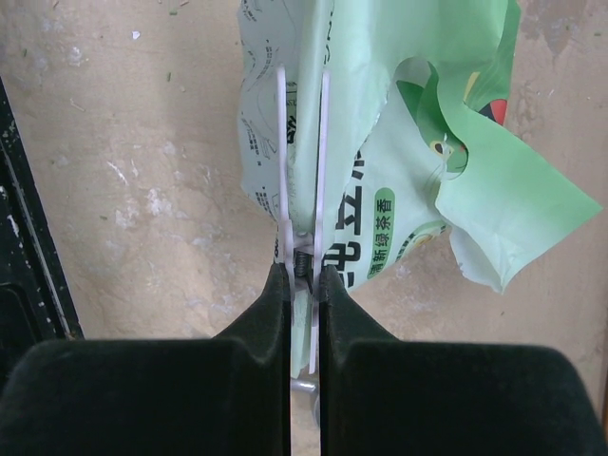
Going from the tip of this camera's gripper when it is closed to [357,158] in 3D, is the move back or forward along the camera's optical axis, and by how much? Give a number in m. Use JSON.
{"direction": "forward", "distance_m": 0.045}

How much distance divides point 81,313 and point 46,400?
335 millimetres

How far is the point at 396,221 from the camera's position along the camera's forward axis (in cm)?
20.5

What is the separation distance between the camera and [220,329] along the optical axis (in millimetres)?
336

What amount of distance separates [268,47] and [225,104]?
4.16 inches

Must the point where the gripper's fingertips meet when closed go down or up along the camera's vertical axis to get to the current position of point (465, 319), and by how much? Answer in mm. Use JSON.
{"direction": "down", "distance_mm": 71}

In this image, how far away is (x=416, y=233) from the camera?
21.0 cm

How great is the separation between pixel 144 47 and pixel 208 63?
0.151 ft

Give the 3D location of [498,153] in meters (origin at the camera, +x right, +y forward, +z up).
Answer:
(0.104, 0.206, 0.044)

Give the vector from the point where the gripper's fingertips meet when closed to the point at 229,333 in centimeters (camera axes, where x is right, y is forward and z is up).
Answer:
(-1.7, -6.6, -0.7)

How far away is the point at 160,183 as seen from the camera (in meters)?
0.30

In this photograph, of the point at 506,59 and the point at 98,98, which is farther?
the point at 98,98

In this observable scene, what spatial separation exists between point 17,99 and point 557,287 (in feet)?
1.65

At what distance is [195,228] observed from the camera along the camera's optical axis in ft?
1.01

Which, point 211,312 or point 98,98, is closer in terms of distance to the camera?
point 98,98

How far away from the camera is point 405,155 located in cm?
19.6

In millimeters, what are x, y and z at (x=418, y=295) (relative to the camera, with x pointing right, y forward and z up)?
(104, 357, -60)

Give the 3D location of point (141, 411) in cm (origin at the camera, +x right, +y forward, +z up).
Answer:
(-1.4, 3.1, -1.5)

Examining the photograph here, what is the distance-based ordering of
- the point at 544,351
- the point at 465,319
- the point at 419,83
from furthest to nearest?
the point at 465,319 > the point at 419,83 > the point at 544,351

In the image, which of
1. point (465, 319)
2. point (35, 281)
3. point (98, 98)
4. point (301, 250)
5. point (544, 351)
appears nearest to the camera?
point (544, 351)

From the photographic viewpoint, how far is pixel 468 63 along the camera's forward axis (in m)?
0.15

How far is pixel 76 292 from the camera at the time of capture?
309 mm

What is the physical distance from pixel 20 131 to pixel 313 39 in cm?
25.9

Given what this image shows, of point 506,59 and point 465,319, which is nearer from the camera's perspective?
point 506,59

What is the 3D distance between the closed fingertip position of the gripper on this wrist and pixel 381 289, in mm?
214

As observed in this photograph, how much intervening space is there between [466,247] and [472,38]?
0.429 ft

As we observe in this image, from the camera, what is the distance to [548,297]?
0.38 meters
